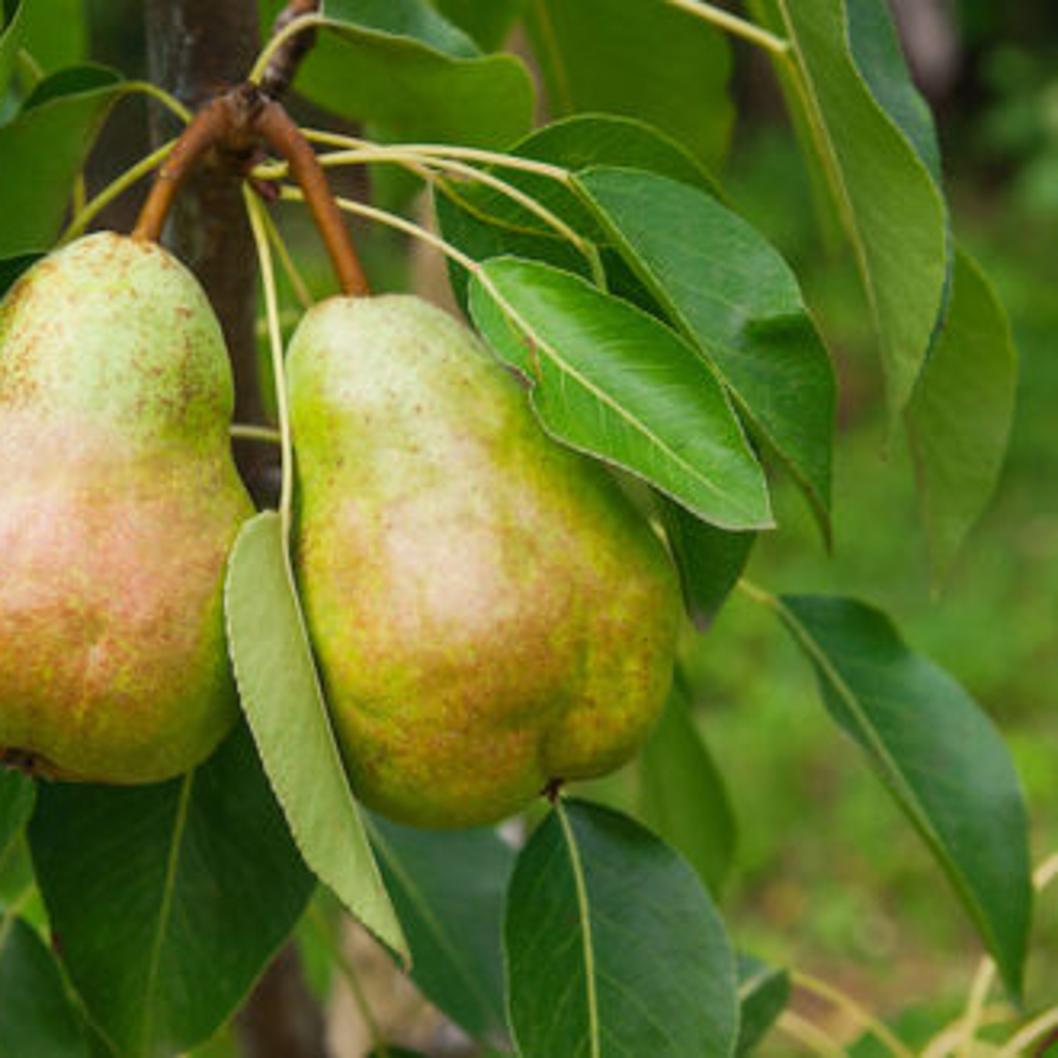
Prompt: How long is the green leaf near (299, 726) in actual size (millimeters)? Digits only.
Response: 80

Prompt: Estimate the camera's range to the green pear near (72, 530). In millimeters, please. Digits only.
Response: 497

